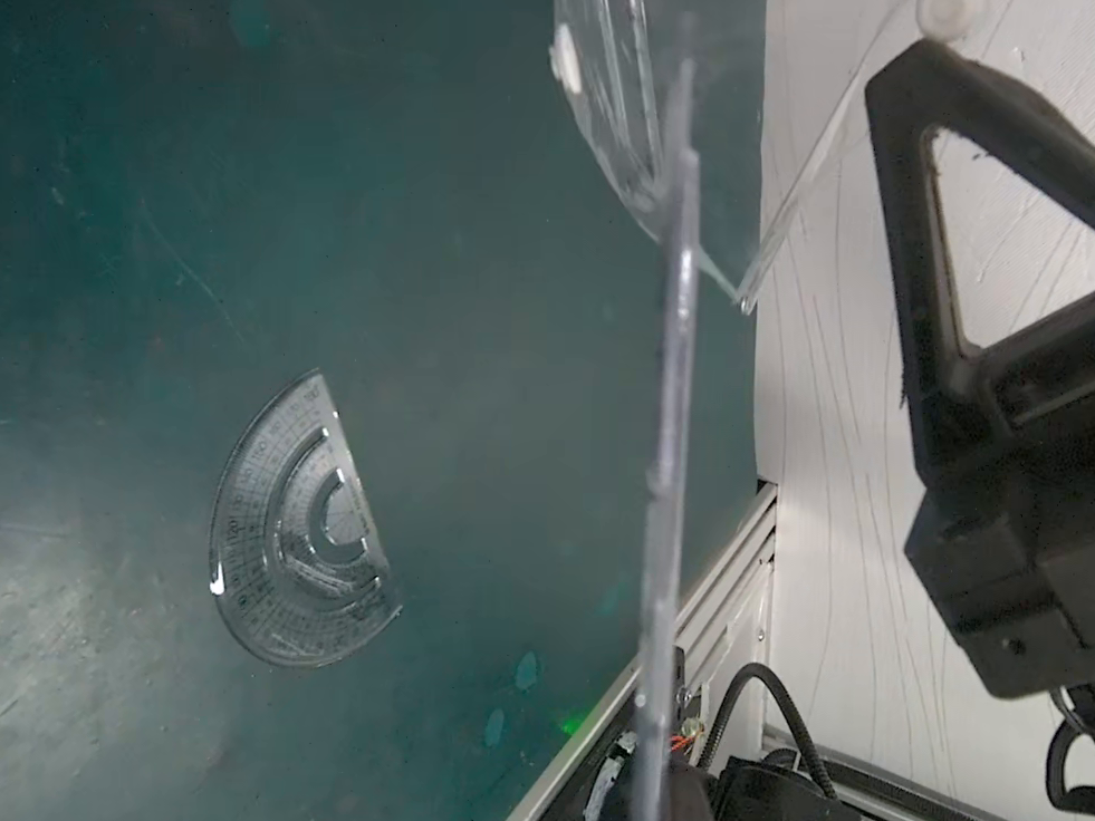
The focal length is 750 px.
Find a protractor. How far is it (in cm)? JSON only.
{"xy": [300, 533], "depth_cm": 23.7}
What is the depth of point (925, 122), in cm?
14.7
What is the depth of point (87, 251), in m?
0.17
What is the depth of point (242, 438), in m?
0.21
